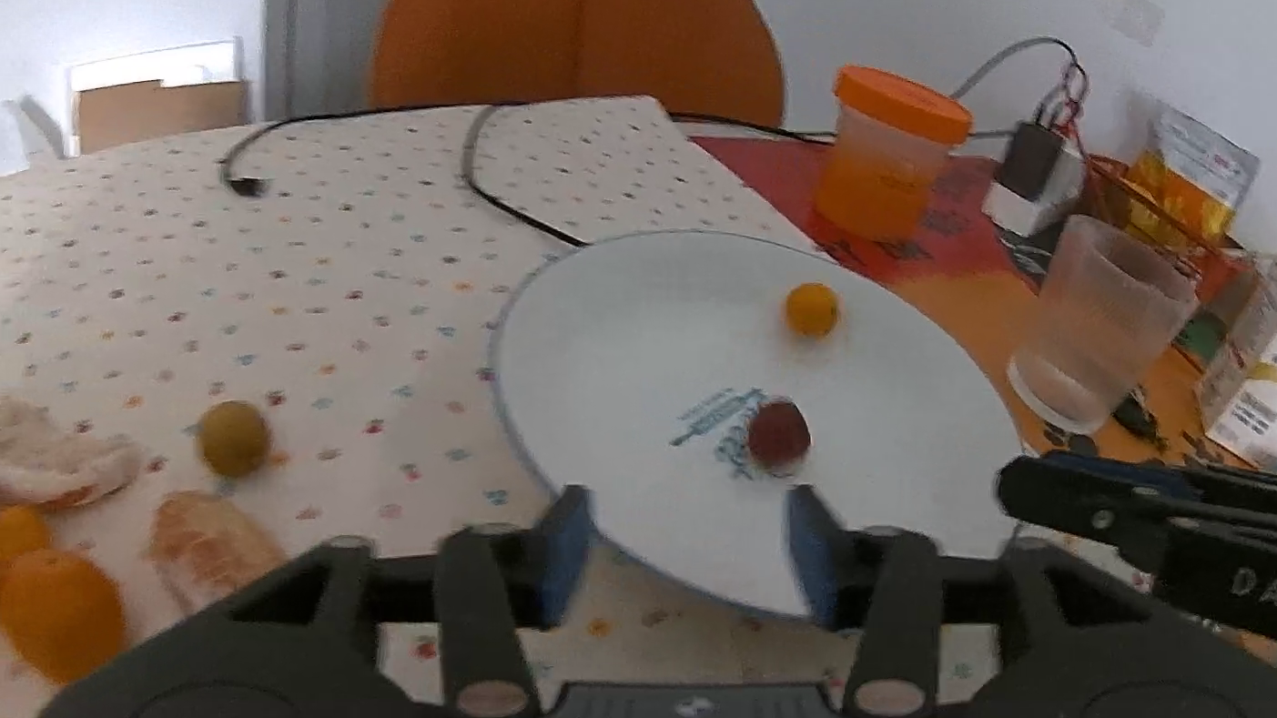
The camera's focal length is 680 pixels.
**Question:** Depth to the yellow-green fruit at (x=231, y=438), please. Use a full sentence.
**Answer:** The yellow-green fruit at (x=231, y=438) sits 18.5 centimetres from the camera.

**Question:** Give your best guess for how wide the small orange fruit at (x=811, y=308) is. Use a full sentence.
**Answer:** For the small orange fruit at (x=811, y=308), the width is 2.6 centimetres.

**Question:** Can you see whether the dark red fruit at (x=778, y=433) or the orange-lidded jar is farther from the camera? Use a full sentence.
**Answer:** Comparing the dark red fruit at (x=778, y=433) with the orange-lidded jar, the object at greater depth is the orange-lidded jar.

**Question:** For my lab report, what is the width of the dark red fruit at (x=778, y=433)? Use a full sentence.
**Answer:** Width-wise, the dark red fruit at (x=778, y=433) comes in at 2.3 centimetres.

**Question:** Which one's further back, the orange chair or the white plate? Use a full sentence.
**Answer:** Comparing the white plate and the orange chair, the more distant object is the orange chair.

**Question:** How far is it from the small orange fruit at (x=811, y=308) over to the yellow-green fruit at (x=231, y=438)? Use a full sentence.
**Answer:** The Euclidean distance from the small orange fruit at (x=811, y=308) to the yellow-green fruit at (x=231, y=438) measures 24.3 centimetres.

